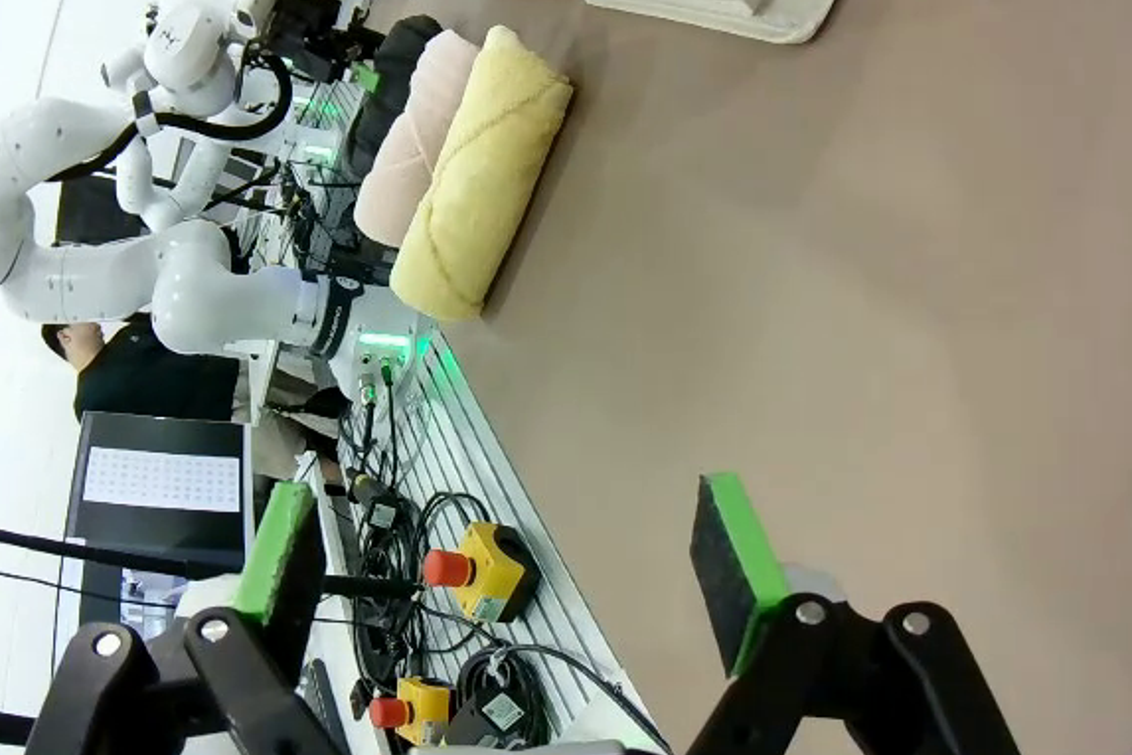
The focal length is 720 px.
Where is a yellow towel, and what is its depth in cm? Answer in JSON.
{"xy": [508, 119], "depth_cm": 50.4}
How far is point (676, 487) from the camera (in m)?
0.348
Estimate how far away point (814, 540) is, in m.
0.268
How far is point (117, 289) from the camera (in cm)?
92.1
